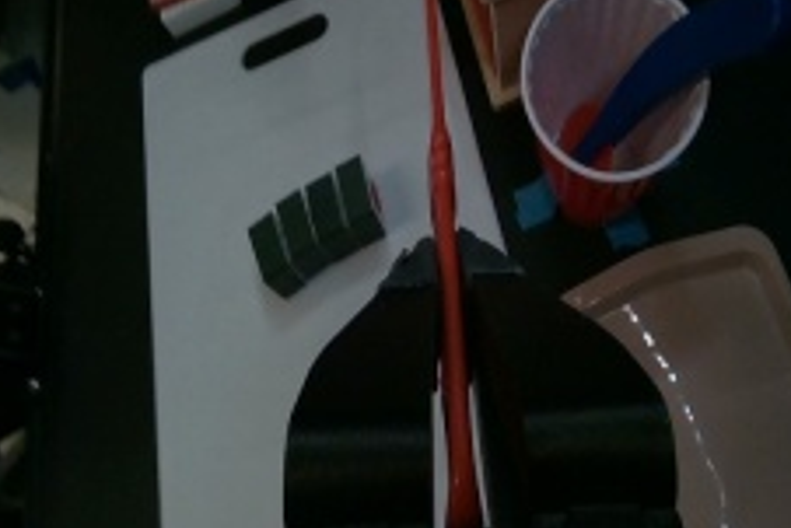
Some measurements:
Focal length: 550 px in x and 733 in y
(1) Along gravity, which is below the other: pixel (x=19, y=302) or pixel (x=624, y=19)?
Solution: pixel (x=19, y=302)
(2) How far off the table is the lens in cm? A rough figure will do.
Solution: 37
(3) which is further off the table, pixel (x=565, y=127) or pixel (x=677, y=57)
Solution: pixel (x=677, y=57)
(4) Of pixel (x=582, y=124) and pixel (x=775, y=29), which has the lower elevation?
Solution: pixel (x=582, y=124)
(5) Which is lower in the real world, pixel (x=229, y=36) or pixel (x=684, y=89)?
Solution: pixel (x=229, y=36)
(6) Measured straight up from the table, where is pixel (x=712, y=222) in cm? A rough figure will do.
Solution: 0
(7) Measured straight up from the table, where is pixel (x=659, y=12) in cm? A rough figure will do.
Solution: 10
